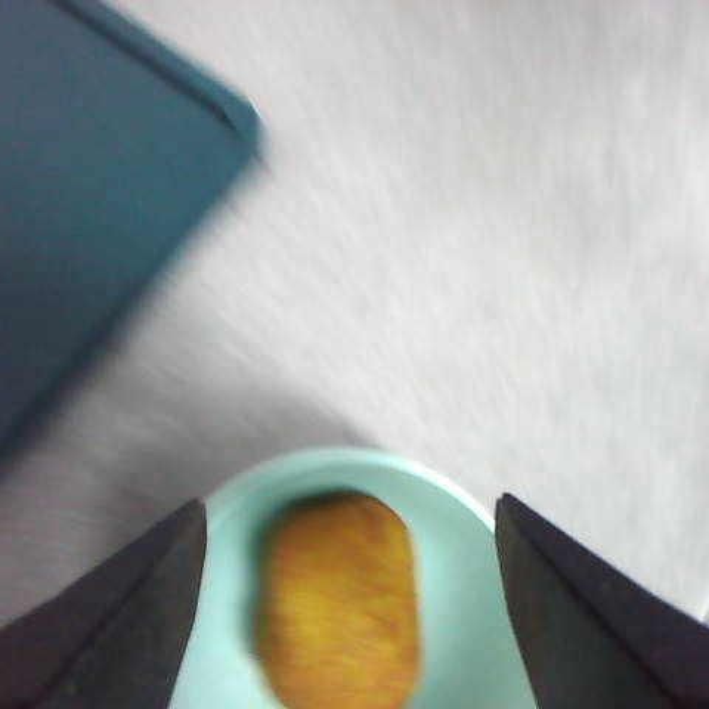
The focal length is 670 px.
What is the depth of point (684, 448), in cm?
29.7
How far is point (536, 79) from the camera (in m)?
0.349
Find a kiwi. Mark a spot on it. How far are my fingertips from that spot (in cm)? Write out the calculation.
Where the fingertips would meet: at (359, 516), depth ≈ 12.3 cm
Kiwi: at (340, 598), depth ≈ 20.6 cm
Forward = object depth − fingertip depth = 20.6 − 12.3 = 8.3 cm
Right of the fingertips ≈ -0.5 cm
Down from the fingertips ≈ 4.5 cm
Straight-line distance = √(forward² + right² + down²) = √(8.3² + (-0.5)² + 4.5²) = 9.5 cm
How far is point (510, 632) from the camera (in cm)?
22.1
